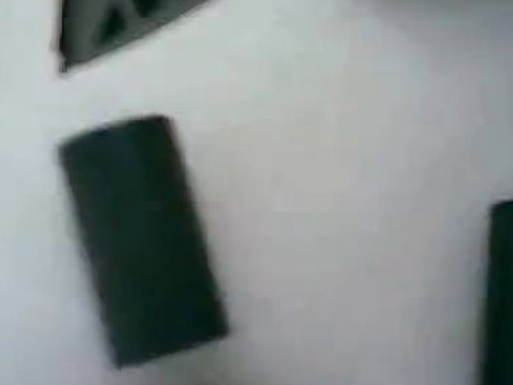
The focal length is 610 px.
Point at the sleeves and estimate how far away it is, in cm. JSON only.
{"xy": [143, 240], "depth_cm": 19.6}
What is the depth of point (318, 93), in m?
0.23
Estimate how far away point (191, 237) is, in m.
0.20
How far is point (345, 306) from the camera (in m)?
0.23
